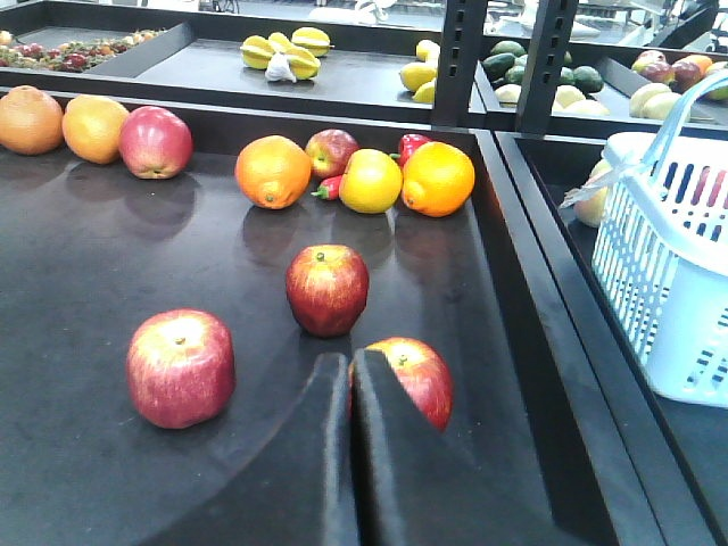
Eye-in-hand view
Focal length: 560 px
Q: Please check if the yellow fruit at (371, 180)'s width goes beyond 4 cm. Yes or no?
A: Yes.
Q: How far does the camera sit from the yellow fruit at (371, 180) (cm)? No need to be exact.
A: 70 cm.
